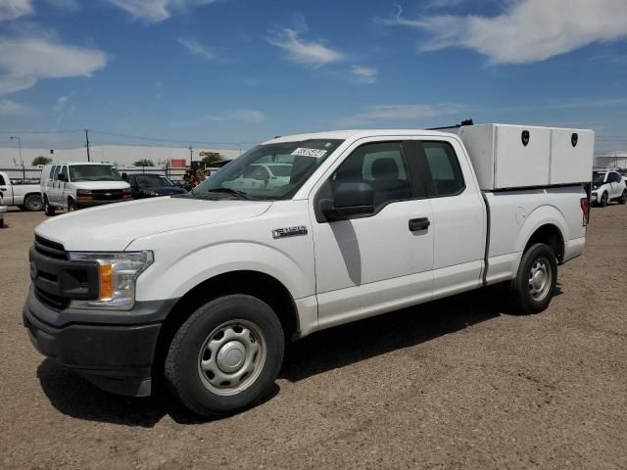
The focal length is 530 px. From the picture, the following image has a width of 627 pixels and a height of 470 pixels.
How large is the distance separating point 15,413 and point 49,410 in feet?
0.70

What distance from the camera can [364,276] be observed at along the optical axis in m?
4.12

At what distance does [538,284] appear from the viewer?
586 cm

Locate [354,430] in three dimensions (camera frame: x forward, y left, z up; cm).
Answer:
(336, -26, -123)

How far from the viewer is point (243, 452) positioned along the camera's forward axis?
3119 mm

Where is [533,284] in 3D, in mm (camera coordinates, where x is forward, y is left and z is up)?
(5805, -2404, -541)

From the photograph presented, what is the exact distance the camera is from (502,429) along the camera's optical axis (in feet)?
11.0

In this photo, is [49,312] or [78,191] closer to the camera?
[49,312]

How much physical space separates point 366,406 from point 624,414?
5.56 feet

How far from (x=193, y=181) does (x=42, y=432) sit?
20261 millimetres

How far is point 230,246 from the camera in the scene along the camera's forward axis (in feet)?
11.3

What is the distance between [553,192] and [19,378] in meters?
5.54

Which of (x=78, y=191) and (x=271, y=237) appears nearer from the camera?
(x=271, y=237)

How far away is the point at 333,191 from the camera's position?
400 cm

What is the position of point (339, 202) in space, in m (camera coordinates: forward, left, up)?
(3.77, -0.18, 0.23)

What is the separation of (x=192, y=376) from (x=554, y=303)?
472cm

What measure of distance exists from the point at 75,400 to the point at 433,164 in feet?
11.4

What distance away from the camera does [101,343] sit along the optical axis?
310cm

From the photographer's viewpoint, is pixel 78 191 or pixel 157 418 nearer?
pixel 157 418

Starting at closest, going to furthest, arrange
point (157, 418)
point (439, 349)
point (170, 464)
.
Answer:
point (170, 464), point (157, 418), point (439, 349)

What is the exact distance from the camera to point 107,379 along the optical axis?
327 cm

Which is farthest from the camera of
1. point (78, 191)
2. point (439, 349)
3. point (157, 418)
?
point (78, 191)

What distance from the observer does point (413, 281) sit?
4.46m
